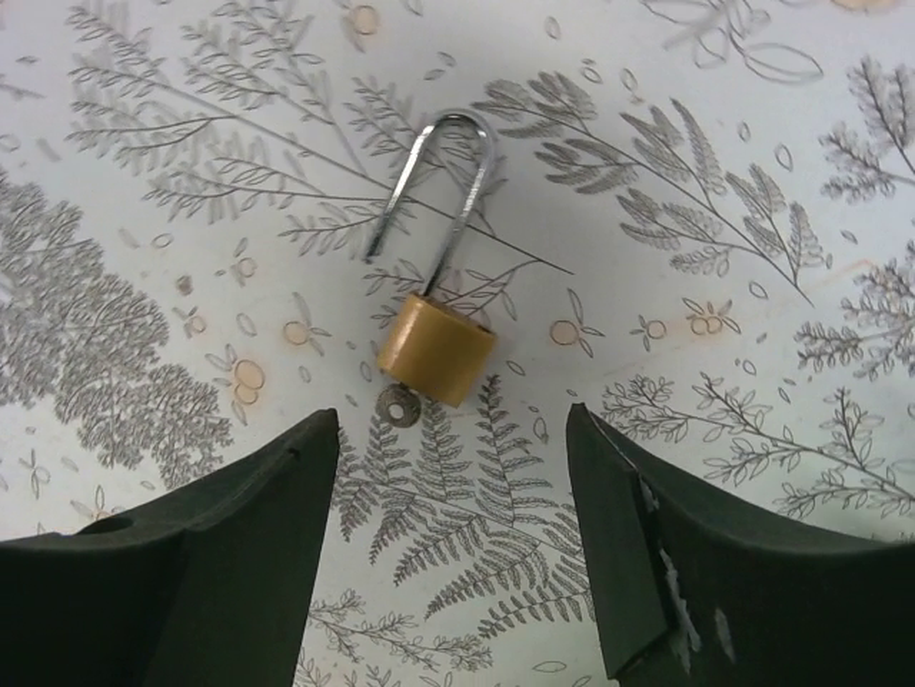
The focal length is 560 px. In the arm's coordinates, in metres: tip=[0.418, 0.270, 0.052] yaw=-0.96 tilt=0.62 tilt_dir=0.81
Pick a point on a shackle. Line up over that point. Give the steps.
Shackle: pixel (452, 115)
Going straight down, the gripper lands at: (466, 389)
Error right in the picture ≈ -0.005 m
Error up in the picture ≈ 0.080 m
Picture right, in the arm's axes = (cos(yaw), sin(yaw)) = (cos(-0.96), sin(-0.96)) = (0.574, -0.819)
Picture up, in the arm's axes = (-sin(yaw), cos(yaw)) = (0.819, 0.574)
Move = error right × picture right + error up × picture up = -0.005 × (0.574, -0.819) + 0.080 × (0.819, 0.574) = (0.063, 0.050) m
New position = tip + move = (0.418, 0.270) + (0.063, 0.050) = (0.481, 0.320) m
Distance to move = √(0.063² + 0.050²) = 0.080 m
Already lined up (within 0.02 m)? 0.080 ≥ 0.02, so no
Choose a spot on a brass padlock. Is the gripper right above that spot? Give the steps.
Brass padlock: pixel (436, 349)
Going straight down, the gripper lands at: (466, 389)
Error right in the picture ≈ -0.008 m
Error up in the picture ≈ 0.013 m
Picture right, in the arm's axes = (cos(yaw), sin(yaw)) = (cos(-0.96), sin(-0.96)) = (0.574, -0.819)
Picture up, in the arm's axes = (-sin(yaw), cos(yaw)) = (0.819, 0.574)
Move = error right × picture right + error up × picture up = -0.008 × (0.574, -0.819) + 0.013 × (0.819, 0.574) = (0.006, 0.014) m
New position = tip + move = (0.418, 0.270) + (0.006, 0.014) = (0.424, 0.284) m
Distance to move = √(0.006² + 0.014²) = 0.015 m
Lined up (within 0.02 m)? 0.015 < 0.02, so yes
